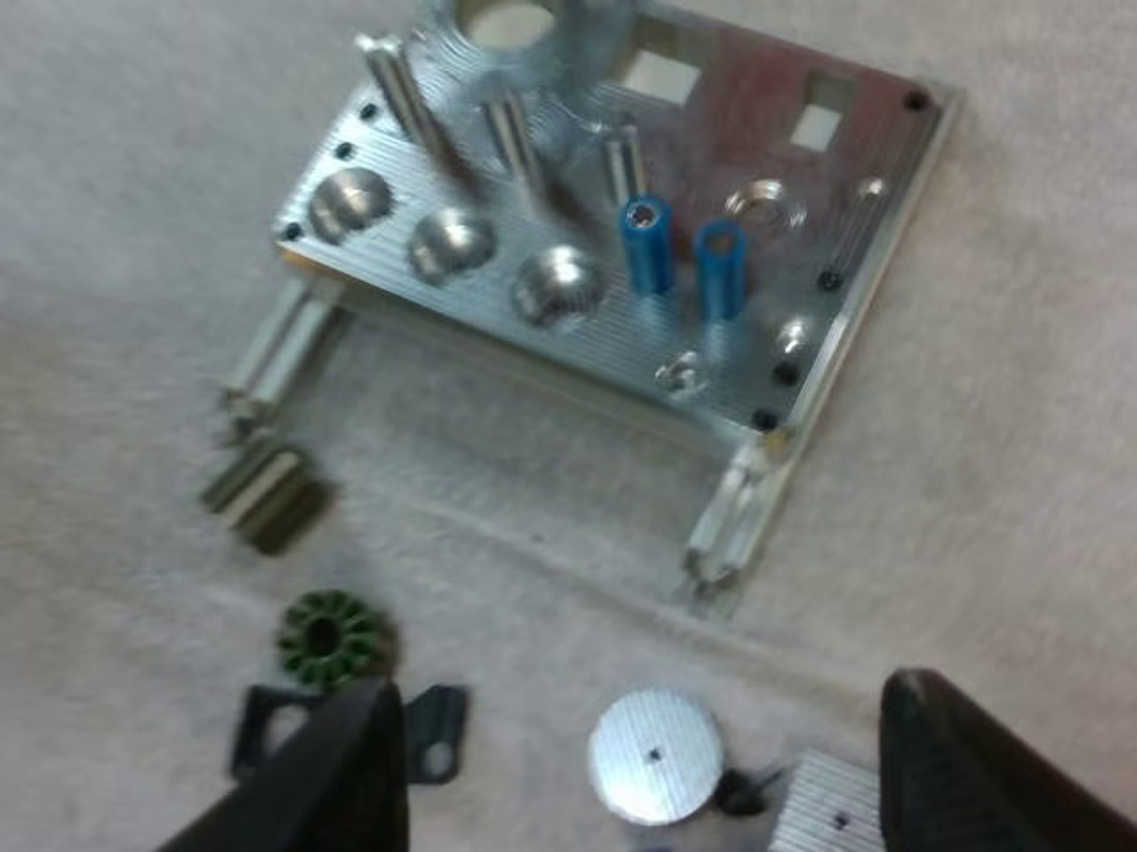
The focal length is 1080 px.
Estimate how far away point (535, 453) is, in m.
0.491
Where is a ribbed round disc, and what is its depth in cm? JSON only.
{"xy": [658, 746], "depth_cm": 41.1}
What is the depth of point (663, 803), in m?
0.403
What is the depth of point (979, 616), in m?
0.441
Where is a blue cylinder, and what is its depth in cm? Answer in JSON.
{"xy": [645, 217], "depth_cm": 41.8}
